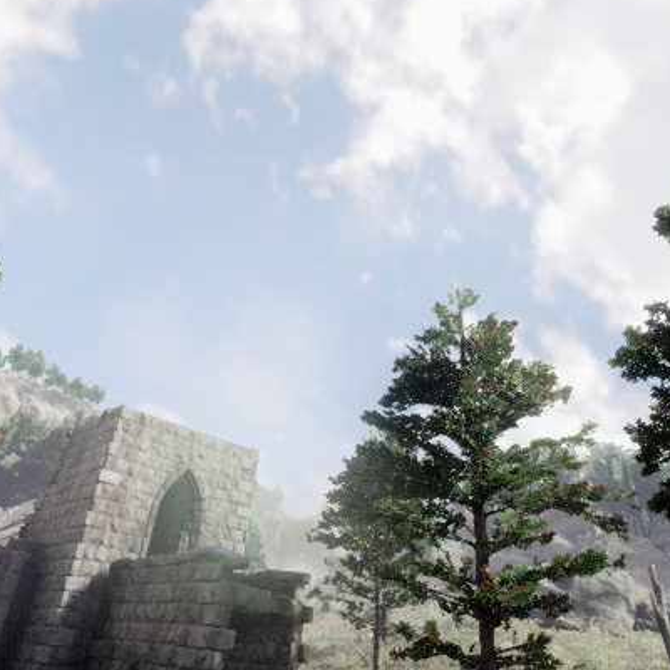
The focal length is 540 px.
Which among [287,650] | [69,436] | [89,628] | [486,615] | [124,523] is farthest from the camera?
[69,436]

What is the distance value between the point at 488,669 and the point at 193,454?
11761 millimetres

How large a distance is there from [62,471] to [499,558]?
61.6 meters

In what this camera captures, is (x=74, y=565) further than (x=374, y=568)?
No

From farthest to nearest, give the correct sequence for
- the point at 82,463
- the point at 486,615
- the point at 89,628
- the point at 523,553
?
the point at 523,553 > the point at 82,463 > the point at 89,628 > the point at 486,615

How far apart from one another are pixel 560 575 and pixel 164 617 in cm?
937

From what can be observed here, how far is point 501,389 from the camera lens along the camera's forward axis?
13789mm

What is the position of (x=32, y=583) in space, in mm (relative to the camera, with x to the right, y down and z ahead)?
(-9365, 7552, 17817)

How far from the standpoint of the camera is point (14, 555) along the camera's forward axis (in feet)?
57.3

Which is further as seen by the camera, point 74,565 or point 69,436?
point 69,436

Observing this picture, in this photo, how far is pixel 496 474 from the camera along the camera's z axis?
12102 millimetres

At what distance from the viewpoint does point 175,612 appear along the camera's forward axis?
13994 mm

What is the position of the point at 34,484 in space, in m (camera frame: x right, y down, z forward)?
(-26.21, 12.69, 49.04)

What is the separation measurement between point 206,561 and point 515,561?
68.4 meters

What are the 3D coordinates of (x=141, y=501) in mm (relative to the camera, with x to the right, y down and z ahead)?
(-6271, 5265, 18282)

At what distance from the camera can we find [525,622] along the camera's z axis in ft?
126

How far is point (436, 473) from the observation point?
1366 cm

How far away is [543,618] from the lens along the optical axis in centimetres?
3891

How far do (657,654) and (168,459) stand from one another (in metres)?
26.7

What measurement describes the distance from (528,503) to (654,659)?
72.2 feet

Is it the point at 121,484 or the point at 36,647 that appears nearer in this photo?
the point at 36,647

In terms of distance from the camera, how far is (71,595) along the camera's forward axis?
1616 centimetres

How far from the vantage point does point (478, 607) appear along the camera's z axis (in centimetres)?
1290
